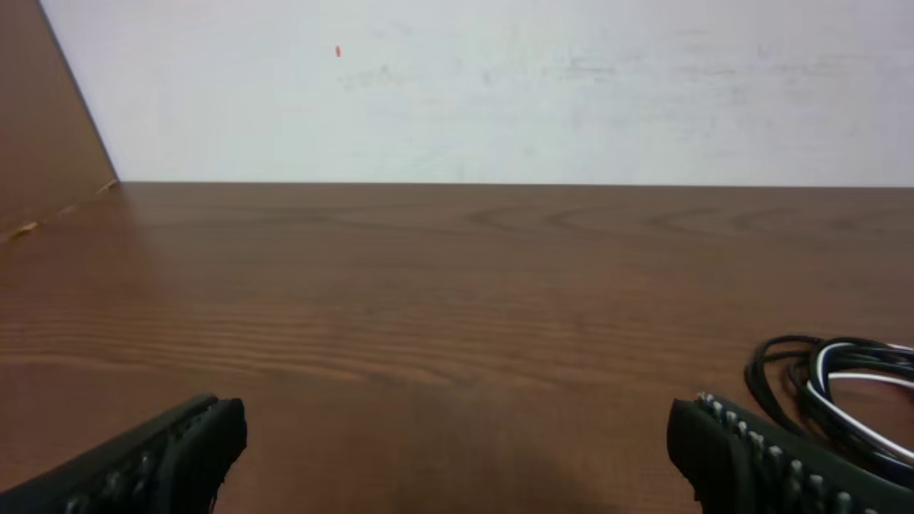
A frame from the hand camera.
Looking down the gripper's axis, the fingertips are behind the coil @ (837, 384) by 0.172 m.
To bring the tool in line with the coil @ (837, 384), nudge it right.
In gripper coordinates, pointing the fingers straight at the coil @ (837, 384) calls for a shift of 0.256 m to the right and 0.142 m down.
